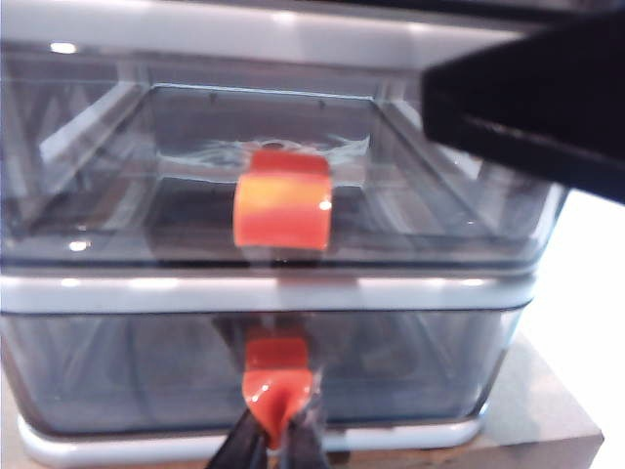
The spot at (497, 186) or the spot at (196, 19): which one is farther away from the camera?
The spot at (497, 186).
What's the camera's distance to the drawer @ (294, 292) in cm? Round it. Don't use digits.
Nine centimetres.
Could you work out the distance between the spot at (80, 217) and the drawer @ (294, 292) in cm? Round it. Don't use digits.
Four centimetres.
